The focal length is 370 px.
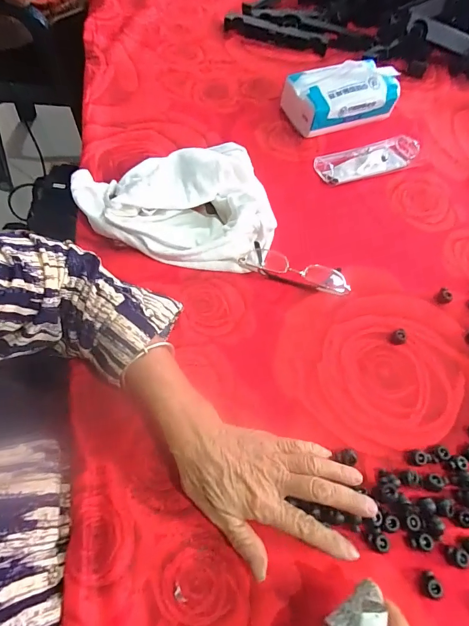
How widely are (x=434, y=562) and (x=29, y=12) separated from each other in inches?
40.28

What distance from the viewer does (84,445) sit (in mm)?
333

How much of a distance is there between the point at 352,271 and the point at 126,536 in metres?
0.363

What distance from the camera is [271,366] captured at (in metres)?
0.390

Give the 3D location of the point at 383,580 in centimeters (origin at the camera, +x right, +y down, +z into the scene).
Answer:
(12.2, 21.8, 30.1)

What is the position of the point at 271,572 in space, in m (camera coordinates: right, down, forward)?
(0.030, 0.208, 0.296)

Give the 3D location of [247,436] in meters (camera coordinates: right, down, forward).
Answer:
(0.011, 0.109, 0.326)

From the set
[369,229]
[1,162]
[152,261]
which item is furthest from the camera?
[1,162]

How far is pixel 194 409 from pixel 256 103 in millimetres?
508

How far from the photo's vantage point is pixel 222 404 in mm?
370

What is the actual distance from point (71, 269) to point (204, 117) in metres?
0.389

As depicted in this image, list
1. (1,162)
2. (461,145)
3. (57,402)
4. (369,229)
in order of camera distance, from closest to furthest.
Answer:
(57,402) → (369,229) → (461,145) → (1,162)

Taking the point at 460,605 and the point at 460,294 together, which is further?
the point at 460,294

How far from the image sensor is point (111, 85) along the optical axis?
59.6 centimetres

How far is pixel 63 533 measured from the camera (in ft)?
1.014

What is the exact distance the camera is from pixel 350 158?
530mm

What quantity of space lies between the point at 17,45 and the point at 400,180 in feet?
2.636

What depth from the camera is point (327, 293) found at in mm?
433

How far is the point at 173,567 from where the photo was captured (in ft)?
0.959

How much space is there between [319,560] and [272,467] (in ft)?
0.268

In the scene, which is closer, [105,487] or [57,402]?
[105,487]

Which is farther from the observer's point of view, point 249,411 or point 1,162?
point 1,162

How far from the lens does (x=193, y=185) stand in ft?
1.465
